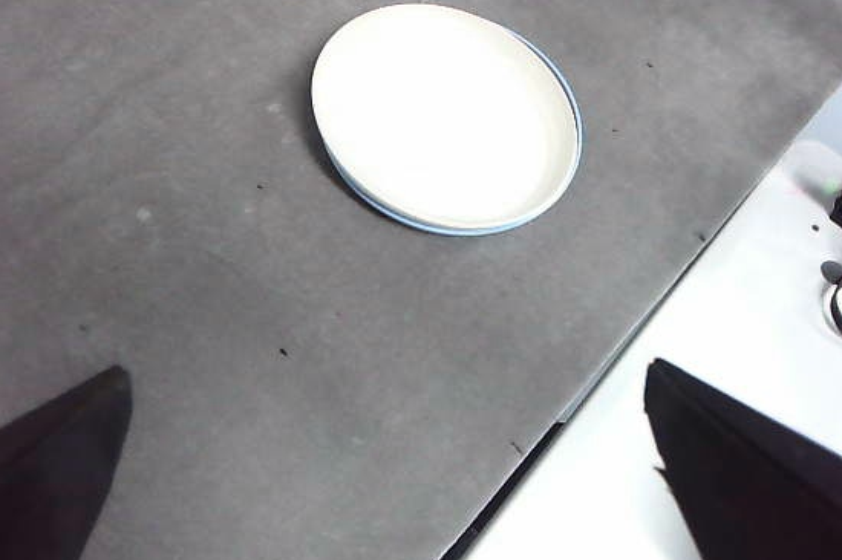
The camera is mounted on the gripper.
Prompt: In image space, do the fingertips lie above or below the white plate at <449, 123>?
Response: Below.

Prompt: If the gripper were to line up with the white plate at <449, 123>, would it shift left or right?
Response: Right.

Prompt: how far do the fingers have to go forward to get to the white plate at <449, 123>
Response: 418 mm.

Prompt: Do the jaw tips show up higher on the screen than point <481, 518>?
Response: Yes.

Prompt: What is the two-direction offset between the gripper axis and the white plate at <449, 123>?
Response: Right: 44 mm, down: 49 mm.

